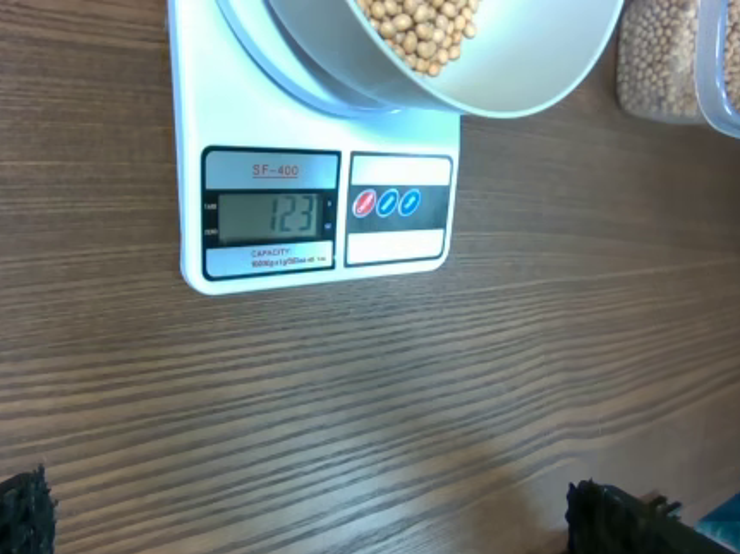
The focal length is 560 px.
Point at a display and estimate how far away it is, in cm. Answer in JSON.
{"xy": [260, 215], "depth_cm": 24.1}
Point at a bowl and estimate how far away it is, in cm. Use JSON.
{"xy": [534, 50], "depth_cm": 23.5}
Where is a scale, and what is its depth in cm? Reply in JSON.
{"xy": [316, 168], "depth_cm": 25.1}
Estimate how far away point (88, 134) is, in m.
0.216
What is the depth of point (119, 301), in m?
0.232
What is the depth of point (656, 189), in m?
0.454
